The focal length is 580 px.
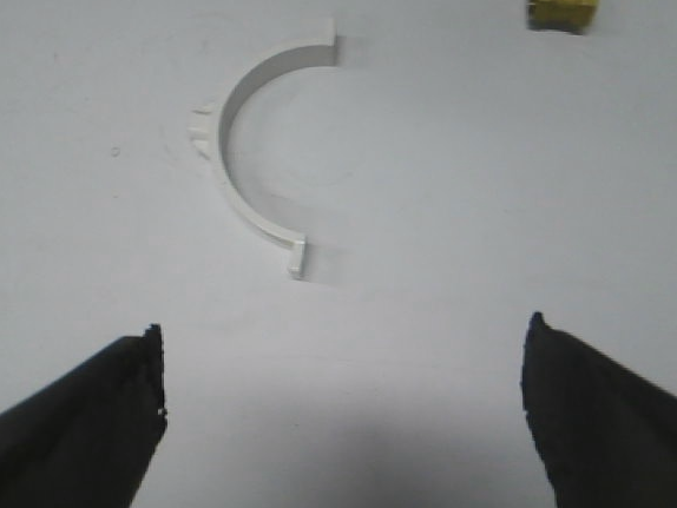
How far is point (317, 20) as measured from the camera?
352mm

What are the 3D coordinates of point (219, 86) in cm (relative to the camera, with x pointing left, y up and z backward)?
(7.0, 9.9, -34.0)

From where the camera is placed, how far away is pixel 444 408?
0.29 metres

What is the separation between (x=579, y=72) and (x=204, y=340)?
0.26 metres

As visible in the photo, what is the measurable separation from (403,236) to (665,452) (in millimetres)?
242

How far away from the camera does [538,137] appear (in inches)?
13.00

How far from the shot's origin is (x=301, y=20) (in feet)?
1.15

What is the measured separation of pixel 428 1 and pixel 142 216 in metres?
0.21

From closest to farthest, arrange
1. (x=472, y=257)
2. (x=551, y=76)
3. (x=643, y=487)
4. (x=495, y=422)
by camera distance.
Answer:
(x=643, y=487) < (x=495, y=422) < (x=472, y=257) < (x=551, y=76)

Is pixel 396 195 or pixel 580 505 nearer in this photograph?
pixel 580 505

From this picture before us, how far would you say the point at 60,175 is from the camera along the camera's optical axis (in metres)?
0.33

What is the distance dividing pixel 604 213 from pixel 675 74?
0.10 meters

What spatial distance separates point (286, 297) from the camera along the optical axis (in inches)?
12.07

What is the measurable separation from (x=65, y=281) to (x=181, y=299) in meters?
0.06

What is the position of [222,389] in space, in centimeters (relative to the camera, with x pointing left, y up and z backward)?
(5.9, -6.8, -29.4)

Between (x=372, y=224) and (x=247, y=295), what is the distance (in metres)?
0.08

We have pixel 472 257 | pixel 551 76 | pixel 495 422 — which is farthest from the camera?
pixel 551 76

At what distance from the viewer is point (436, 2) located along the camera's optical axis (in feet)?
1.16

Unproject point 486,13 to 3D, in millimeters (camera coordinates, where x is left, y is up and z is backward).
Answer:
(-91, 147, -353)

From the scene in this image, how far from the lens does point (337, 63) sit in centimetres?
34.4

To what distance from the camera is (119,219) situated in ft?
1.04

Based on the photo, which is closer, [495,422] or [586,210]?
[495,422]

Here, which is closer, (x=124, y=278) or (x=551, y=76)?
(x=124, y=278)
